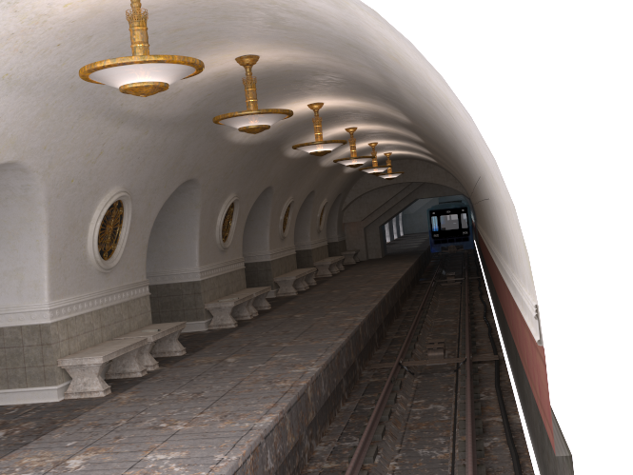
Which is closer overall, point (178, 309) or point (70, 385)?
point (70, 385)

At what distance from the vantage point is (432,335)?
2044 cm

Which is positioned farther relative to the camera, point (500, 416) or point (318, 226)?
point (318, 226)

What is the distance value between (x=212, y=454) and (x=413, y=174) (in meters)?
27.6

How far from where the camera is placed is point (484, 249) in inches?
935

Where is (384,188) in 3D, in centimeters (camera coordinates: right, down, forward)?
(283, -203, 3520)

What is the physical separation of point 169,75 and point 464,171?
10.2 meters

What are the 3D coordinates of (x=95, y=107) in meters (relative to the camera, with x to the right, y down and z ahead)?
(-2.55, -1.50, 9.72)

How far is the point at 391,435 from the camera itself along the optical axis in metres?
11.4

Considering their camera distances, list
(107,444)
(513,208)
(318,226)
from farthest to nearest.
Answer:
1. (318,226)
2. (107,444)
3. (513,208)

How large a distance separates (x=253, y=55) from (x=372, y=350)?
351 inches

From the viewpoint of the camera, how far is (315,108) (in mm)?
15157

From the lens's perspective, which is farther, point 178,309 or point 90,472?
point 178,309

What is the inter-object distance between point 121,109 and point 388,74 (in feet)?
11.1

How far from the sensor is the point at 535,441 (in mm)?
9291

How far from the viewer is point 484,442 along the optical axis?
10457 millimetres

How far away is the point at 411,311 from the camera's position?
24.7m

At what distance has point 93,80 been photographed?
6.96 metres

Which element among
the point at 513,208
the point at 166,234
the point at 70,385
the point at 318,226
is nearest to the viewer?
the point at 513,208

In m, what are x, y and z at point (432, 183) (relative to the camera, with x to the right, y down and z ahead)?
(4.77, -2.23, 34.57)

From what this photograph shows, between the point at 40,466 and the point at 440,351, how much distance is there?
10439 mm

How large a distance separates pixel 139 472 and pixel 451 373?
946cm

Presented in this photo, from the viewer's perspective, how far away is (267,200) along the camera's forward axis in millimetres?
21755
